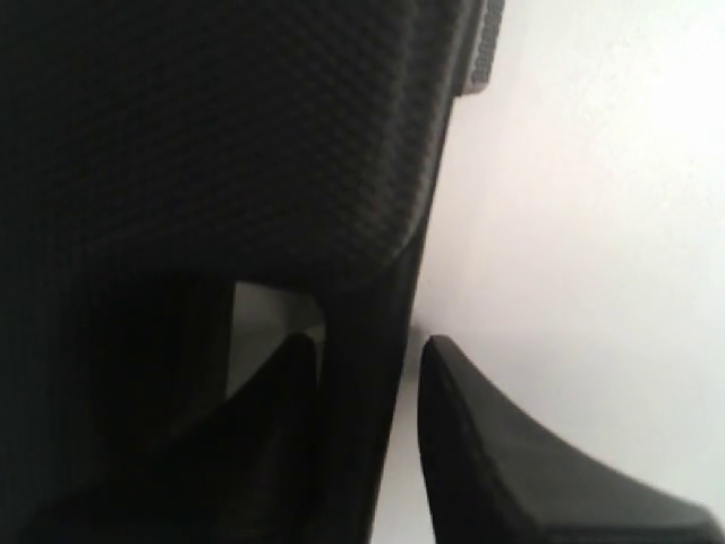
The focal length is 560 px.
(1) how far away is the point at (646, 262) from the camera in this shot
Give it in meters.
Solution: 0.121 m
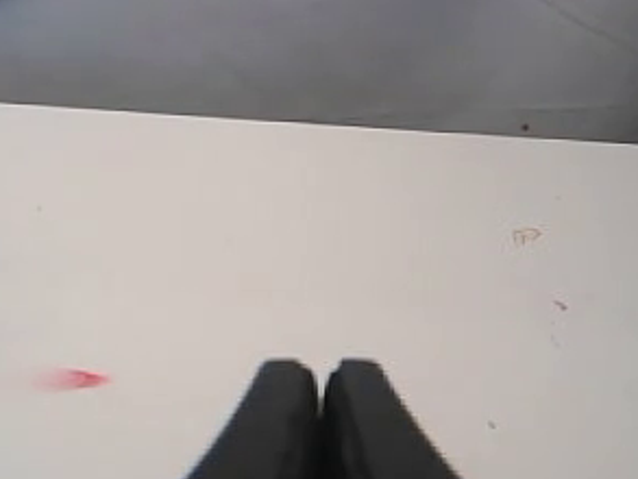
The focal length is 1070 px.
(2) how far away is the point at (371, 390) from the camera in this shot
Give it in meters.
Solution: 0.109 m
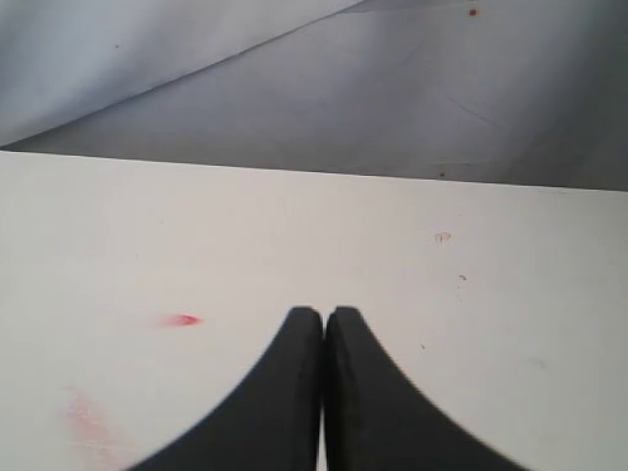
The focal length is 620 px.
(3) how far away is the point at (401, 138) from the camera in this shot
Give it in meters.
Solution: 0.991 m
